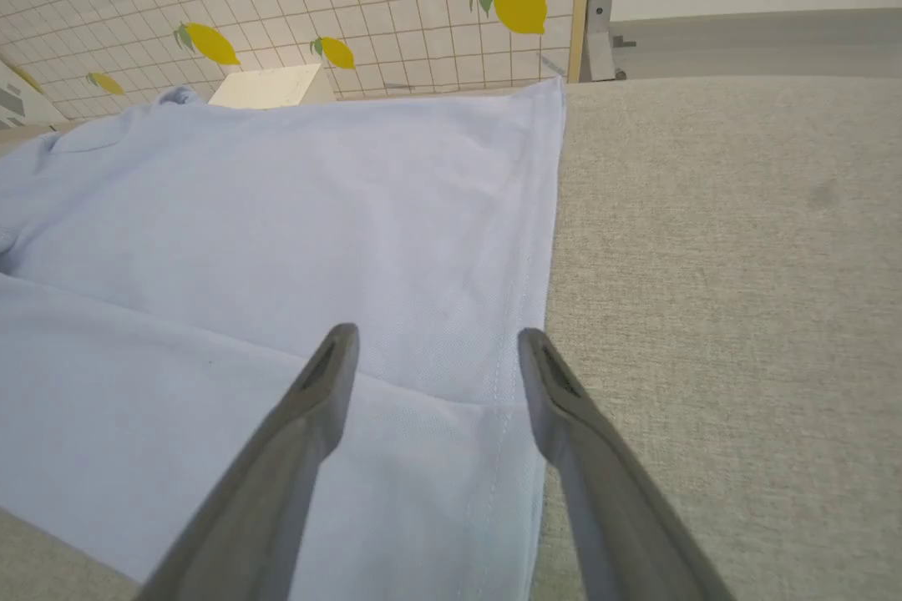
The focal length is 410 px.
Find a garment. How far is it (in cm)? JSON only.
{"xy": [142, 265], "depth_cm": 23.9}
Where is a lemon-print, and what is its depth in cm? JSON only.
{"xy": [194, 34], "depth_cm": 79.6}
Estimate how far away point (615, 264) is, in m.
0.18
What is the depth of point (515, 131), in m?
0.25
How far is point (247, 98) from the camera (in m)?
0.80
